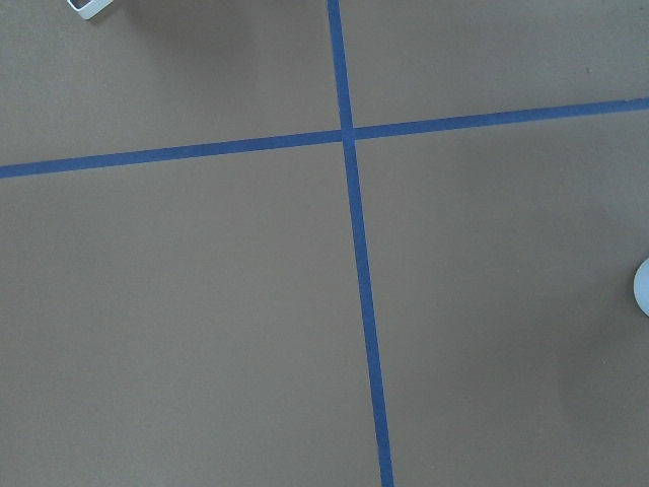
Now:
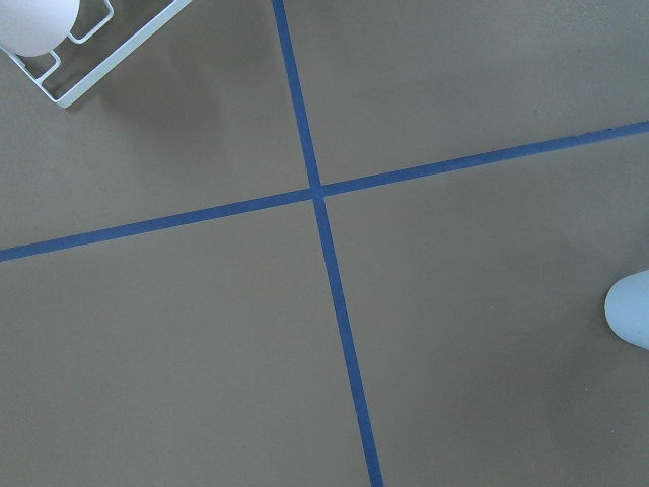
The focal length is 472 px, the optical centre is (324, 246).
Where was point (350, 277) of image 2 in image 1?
[374, 227]
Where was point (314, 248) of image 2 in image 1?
[340, 193]
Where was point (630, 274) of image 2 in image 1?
out of view
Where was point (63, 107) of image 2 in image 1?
[85, 17]
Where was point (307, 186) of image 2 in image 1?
[338, 127]
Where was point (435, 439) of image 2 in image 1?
[445, 398]
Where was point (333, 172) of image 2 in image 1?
[366, 116]
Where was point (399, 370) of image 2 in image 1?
[415, 326]
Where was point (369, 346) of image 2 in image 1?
[387, 299]
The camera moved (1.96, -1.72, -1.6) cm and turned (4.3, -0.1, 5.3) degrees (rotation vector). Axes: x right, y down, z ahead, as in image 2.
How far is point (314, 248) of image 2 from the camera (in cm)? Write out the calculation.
Match in image 1: (340, 193)
Lens distortion: small
Corrected for the turn = (340, 193) rotated by (-4.3, 0.1, -5.3) degrees = (337, 227)
Disparity in x = 337 - 314 = 23 px
Pixels from centre = 337 - 324 = 13 px
Depth = (focal length * move right - pixels from centre * move ahead) / disparity = (472 * 1.96 - 13 * (-1.6)) / 23 = (925.12 - (-20.8)) / 23 = 945.92 / 23 = 41.1 cm
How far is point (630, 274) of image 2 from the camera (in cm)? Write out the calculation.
Match in image 1: out of view, so can't triangulate
Depth by eye ≈ 40.2 cm
